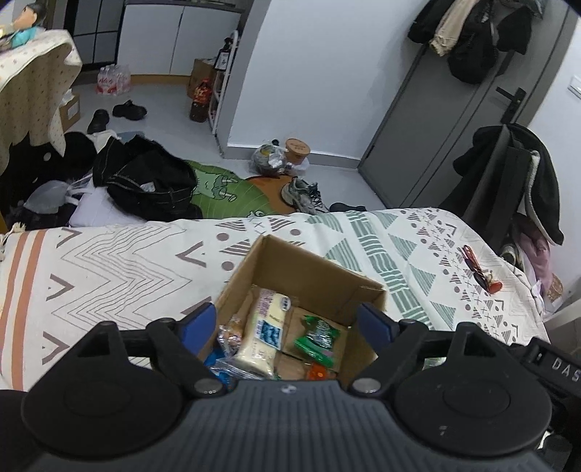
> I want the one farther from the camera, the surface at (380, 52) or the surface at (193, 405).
The surface at (380, 52), I'd say.
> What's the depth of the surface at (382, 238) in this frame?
Around 20.2 inches.
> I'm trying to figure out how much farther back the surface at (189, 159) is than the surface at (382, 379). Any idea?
About 46.7 inches.
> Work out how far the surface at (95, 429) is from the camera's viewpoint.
Its depth is about 1.4 inches.
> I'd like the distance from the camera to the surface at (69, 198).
The camera is 28.2 inches from the surface at (69, 198).
